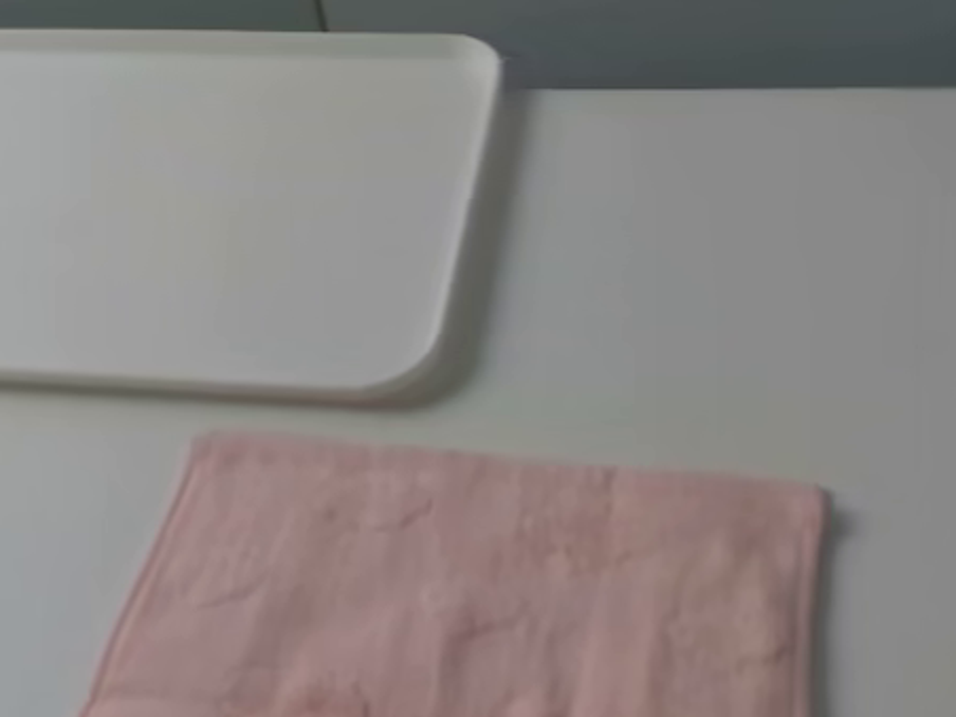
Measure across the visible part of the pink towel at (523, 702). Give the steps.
Physical size ≈ 23.4 cm
Opposite edges: (96, 687), (806, 712)
Apparent size = √((806 - 96)² + (712 - 687)²) = 710 px
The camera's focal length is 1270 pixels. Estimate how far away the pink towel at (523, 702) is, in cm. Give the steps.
Depth = focal length · physical size / apparent size = 1270 · 23.4 / 710 = 41.9 cm
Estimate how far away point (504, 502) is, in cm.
47.1
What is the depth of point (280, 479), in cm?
48.8
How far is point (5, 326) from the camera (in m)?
0.557
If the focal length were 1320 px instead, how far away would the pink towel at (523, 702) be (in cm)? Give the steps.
Depth = focal length · physical size / apparent size = 1320 · 23.4 / 710 = 43.5 cm
